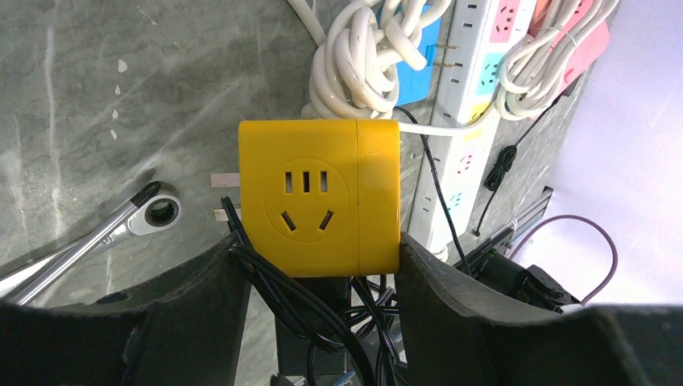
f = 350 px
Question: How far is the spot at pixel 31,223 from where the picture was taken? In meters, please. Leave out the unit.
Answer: 0.146

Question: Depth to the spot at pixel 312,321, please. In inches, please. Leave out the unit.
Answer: 4.9

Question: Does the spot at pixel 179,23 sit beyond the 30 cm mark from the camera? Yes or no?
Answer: No

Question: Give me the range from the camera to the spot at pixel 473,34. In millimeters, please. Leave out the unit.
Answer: 263

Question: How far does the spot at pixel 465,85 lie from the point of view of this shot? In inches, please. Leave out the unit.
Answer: 11.0

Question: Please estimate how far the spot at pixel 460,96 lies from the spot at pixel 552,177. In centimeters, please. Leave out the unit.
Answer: 58.7

